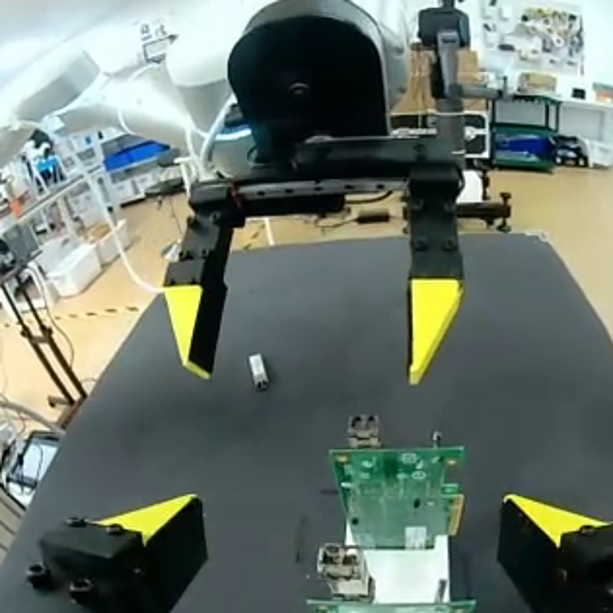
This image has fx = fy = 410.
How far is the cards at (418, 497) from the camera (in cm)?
23.0
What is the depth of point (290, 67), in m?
0.144
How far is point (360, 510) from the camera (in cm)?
22.8
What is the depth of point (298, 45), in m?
0.134
